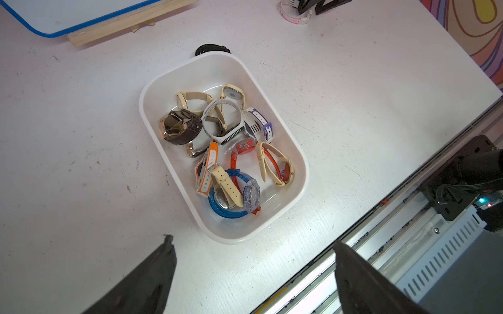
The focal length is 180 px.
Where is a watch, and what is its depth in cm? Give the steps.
Location: (283, 179)
Edge pixels: (271, 145), (280, 186)
Span in the image = √((280 − 271)² + (186 − 145)²) = 42 px
True span ≈ 6.1 cm
Depth = focal length × true span / span in the image = 180 × 6.1 / 42 = 26.1 cm
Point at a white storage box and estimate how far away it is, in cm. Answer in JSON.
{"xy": [215, 69], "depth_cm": 29.4}
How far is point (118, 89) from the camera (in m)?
0.303
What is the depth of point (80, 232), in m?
0.246
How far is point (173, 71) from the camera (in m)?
0.257
